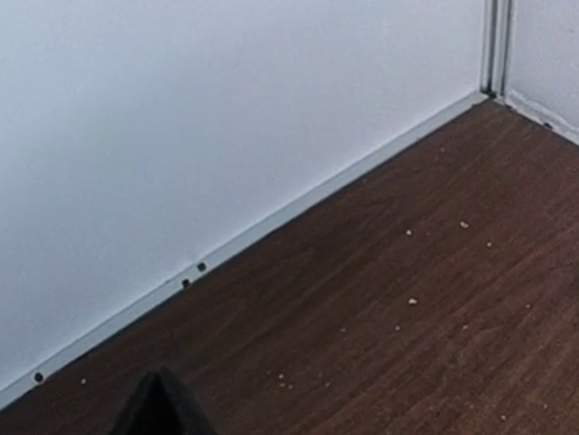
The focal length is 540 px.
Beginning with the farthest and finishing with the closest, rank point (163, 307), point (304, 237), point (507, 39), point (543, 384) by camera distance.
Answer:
point (507, 39), point (304, 237), point (163, 307), point (543, 384)

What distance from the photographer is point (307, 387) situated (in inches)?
16.86

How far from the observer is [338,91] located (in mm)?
573

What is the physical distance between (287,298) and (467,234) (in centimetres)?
19.4

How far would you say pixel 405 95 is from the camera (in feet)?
2.111

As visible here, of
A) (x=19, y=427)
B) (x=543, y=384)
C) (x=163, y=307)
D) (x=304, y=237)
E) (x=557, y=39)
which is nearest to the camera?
(x=543, y=384)

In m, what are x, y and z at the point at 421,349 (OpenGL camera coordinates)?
(0.113, -0.111, -0.440)

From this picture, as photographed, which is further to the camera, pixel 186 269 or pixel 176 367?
pixel 186 269

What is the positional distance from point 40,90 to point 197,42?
5.48 inches

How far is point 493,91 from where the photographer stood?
0.738 metres

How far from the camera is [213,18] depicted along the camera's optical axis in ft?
1.449

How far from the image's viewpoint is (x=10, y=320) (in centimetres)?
44.9

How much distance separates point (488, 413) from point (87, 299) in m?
0.381

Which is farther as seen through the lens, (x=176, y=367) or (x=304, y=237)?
(x=304, y=237)

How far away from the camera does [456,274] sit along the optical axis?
1.617 feet

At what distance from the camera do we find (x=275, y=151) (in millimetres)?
559

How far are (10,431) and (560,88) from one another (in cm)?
76.8

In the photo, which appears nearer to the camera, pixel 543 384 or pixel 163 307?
pixel 543 384

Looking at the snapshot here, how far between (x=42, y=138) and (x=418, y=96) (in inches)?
17.85

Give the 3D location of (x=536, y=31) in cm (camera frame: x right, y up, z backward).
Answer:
(32.8, 25.4, -64.4)

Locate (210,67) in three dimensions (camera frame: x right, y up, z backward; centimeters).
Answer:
(-6.9, 13.3, -46.4)

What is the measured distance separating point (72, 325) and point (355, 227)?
11.99 inches

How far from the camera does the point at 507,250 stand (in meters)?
0.504
